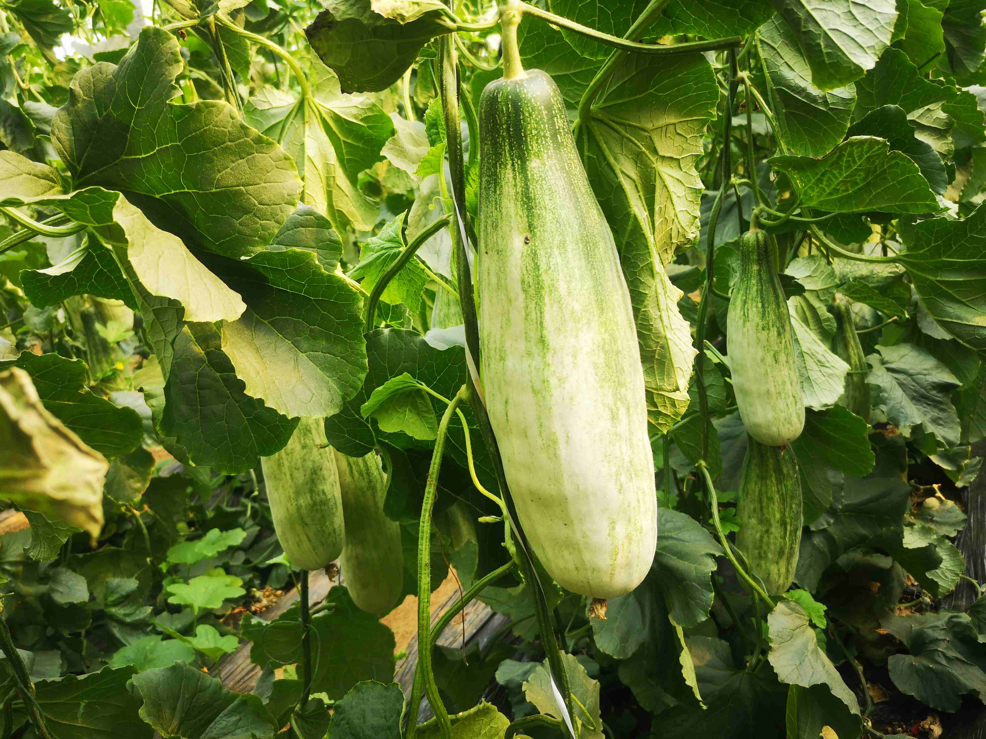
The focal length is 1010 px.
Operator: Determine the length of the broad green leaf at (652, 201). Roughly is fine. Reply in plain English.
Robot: Best guess, 0.26 m.
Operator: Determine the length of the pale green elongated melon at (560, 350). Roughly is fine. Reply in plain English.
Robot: Best guess, 0.29 m.
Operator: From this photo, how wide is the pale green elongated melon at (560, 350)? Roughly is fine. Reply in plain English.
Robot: About 0.09 m across.
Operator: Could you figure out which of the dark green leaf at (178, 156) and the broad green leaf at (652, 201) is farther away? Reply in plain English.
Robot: The more distant is the broad green leaf.
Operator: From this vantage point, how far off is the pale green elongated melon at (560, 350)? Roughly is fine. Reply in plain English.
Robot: 0.54 m from the camera.
